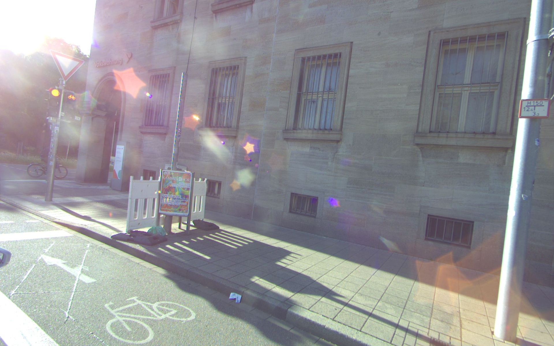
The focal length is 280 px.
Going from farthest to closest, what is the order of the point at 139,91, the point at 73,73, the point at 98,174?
the point at 98,174 > the point at 139,91 > the point at 73,73

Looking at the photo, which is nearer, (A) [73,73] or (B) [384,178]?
(B) [384,178]

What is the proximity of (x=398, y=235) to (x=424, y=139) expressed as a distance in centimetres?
209

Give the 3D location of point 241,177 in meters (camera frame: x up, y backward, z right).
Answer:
(0.09, -8.69, -1.13)

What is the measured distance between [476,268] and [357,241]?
234cm

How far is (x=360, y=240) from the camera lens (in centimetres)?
670

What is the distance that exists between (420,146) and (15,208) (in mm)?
9931

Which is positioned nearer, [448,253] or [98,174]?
[448,253]

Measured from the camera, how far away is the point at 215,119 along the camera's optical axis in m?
9.81

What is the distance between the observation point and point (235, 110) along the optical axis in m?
8.90

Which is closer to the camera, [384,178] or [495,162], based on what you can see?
[495,162]

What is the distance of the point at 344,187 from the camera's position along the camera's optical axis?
701 centimetres

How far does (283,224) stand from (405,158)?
3467mm

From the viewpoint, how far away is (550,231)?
199 inches

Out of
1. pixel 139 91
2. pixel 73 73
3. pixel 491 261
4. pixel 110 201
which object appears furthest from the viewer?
pixel 139 91

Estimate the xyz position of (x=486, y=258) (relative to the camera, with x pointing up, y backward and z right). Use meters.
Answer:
(-1.44, -5.47, 3.99)

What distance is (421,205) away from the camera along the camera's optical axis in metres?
6.13

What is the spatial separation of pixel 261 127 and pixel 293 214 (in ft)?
8.75

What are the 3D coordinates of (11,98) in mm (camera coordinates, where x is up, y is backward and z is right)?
(9058, -32555, -30511)

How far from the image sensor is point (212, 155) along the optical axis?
30.7 feet

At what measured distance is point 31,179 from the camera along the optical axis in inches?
546

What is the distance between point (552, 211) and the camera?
5054mm

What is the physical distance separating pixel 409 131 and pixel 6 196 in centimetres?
1151
